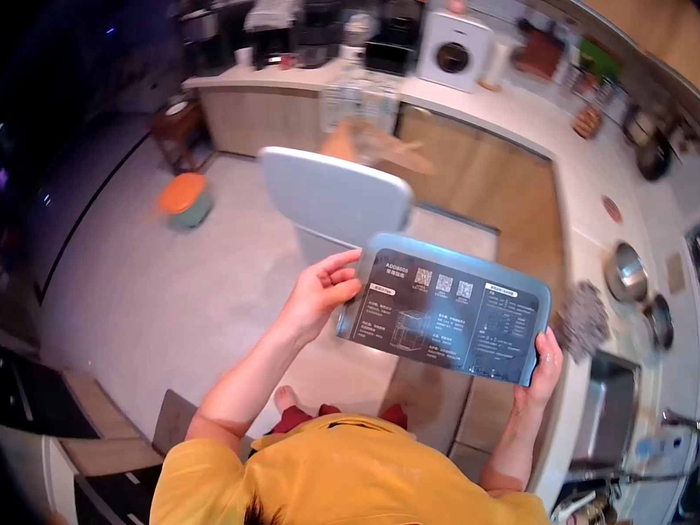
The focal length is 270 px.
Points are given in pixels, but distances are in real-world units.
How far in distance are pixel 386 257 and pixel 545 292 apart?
223 millimetres

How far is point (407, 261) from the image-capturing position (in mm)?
322

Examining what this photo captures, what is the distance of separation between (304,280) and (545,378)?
1.068 ft

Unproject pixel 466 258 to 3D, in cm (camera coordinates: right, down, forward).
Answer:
(14.8, -0.6, 32.2)

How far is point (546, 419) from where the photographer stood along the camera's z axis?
1.558 feet

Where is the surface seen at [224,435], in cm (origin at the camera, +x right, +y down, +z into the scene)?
(-16.9, 22.3, 27.1)

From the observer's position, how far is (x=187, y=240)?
141.5 centimetres

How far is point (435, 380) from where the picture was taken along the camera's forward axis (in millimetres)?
1262

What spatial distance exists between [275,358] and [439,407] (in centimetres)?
120.6

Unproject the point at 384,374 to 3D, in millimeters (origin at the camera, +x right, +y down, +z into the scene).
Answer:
(167, 560, 1263)

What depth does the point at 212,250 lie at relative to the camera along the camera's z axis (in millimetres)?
1425

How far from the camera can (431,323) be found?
30.5 centimetres

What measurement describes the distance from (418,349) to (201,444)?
0.888 feet

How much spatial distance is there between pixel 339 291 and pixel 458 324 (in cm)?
14.8

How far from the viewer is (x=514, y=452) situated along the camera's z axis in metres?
0.262

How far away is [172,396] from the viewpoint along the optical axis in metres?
1.037

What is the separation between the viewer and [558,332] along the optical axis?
587 mm
